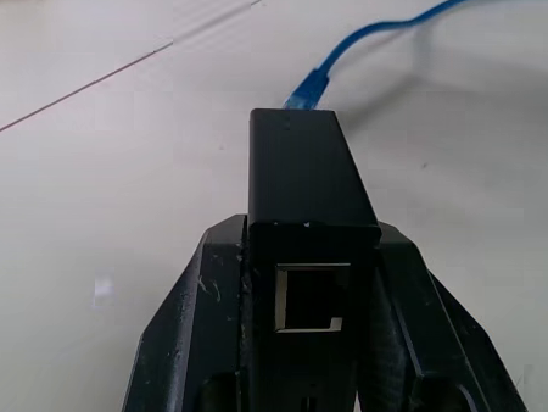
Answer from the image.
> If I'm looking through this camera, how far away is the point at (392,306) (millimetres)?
Maybe 68 millimetres.
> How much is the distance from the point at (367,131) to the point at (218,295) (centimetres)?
Around 14.2 centimetres, point to point.
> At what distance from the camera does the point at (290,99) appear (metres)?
0.209 metres, roughly.
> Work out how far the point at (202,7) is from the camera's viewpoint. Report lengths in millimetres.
Around 310 millimetres.
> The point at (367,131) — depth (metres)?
Somewhere near 0.194 metres.
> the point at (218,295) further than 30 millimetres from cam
yes
